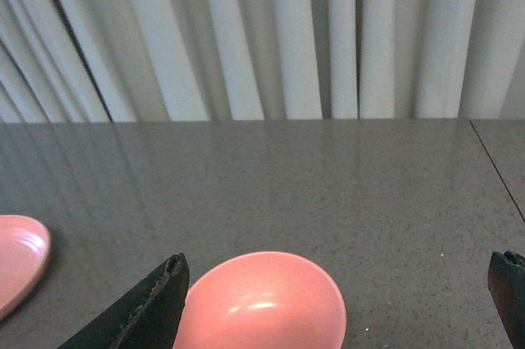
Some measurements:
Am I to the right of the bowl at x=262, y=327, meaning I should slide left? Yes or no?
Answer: yes
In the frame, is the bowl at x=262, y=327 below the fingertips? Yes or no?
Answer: Yes.
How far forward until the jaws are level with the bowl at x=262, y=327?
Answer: Something like 15 cm.
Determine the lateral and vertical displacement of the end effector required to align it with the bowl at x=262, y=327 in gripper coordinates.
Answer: Move the gripper 4 cm left and 22 cm down.
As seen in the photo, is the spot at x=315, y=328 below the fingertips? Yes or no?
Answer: Yes.
